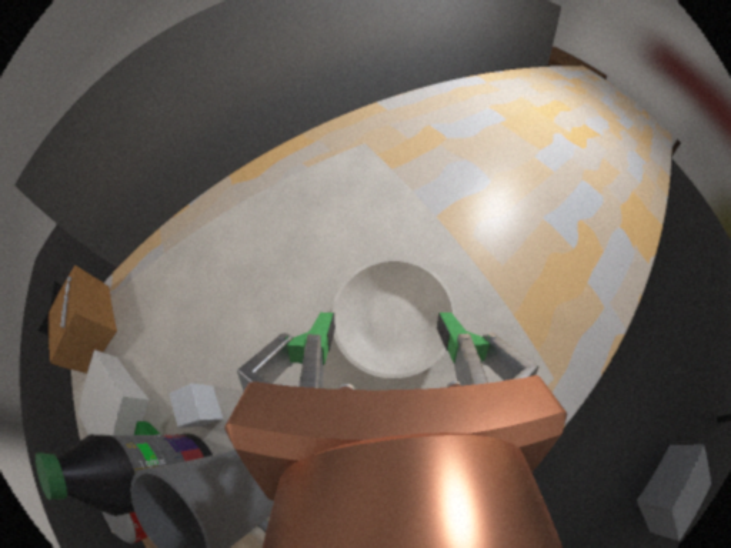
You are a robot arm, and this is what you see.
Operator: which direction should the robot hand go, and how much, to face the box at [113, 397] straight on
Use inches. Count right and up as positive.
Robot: (-11.3, -4.1)
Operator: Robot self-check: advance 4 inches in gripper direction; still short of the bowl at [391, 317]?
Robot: no
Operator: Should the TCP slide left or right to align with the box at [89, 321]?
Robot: left
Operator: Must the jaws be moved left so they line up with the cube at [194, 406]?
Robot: yes
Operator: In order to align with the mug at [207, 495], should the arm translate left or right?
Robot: left
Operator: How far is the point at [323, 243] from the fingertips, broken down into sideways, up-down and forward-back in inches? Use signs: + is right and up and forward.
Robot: (-2.3, +0.9, +4.8)
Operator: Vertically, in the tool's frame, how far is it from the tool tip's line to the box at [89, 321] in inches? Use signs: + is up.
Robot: -1.8
